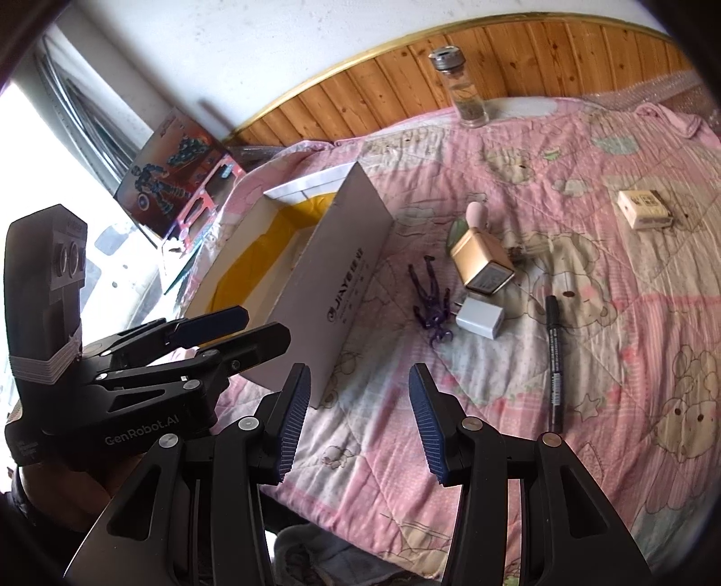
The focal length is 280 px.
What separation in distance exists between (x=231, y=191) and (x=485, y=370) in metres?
0.784

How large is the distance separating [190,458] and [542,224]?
388 millimetres

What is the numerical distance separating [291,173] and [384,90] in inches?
15.36

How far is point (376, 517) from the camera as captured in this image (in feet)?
0.688

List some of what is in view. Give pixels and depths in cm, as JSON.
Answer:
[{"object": "black pen", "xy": [555, 361], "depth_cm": 20.0}]

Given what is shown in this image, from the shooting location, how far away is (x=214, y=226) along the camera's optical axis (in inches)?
28.90

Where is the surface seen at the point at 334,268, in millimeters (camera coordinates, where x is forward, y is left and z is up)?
(324, 26, 36)

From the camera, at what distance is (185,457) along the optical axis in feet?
0.202

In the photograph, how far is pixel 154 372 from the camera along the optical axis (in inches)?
3.79

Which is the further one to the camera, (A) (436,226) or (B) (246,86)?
(B) (246,86)

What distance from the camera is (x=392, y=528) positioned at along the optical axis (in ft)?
0.642

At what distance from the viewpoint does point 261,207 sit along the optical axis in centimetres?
48.4

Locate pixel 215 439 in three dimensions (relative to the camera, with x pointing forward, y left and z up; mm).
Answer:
(69, 43, -42)

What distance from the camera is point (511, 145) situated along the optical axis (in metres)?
0.392

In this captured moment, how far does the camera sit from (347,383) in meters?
0.315

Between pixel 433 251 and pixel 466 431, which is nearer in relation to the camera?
pixel 466 431

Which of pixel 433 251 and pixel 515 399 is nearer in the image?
pixel 515 399

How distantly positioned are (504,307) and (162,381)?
0.296 metres
